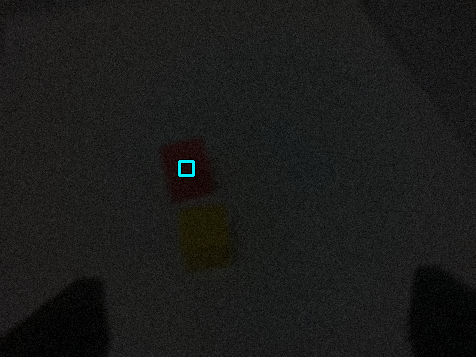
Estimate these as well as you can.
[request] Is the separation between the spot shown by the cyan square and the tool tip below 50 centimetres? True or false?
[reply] true
